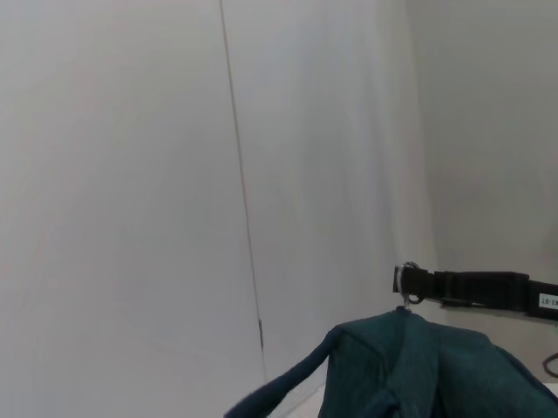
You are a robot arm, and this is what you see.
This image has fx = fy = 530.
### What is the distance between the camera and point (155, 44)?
0.58 m

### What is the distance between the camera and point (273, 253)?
0.75 m

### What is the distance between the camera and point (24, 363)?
0.41 m

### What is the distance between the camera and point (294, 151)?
0.84 m

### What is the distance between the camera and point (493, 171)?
1.58 m

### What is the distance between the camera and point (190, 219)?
0.59 m

